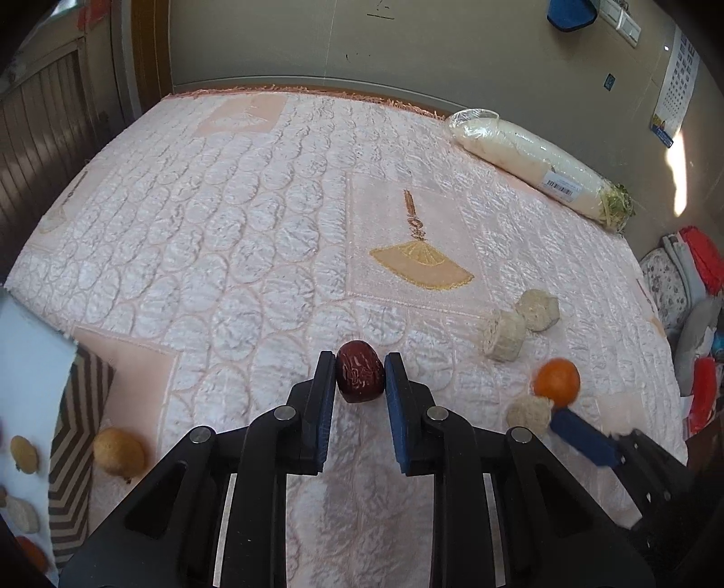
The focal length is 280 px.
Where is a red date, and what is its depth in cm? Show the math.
Position in the image: (360, 372)
Endpoints: (353, 340), (366, 402)
Span in pixels = sqrt((366 - 353)^2 + (402 - 340)^2) = 63 px
Actual span ≈ 2.8 cm
Distance from the camera = focal length * actual span / span in pixels = 280 * 2.8 / 63 = 12.4 cm
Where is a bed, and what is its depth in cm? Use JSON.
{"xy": [226, 217], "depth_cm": 18.3}
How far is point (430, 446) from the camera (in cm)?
7.0
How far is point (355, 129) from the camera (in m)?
0.289
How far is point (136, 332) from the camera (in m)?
0.126
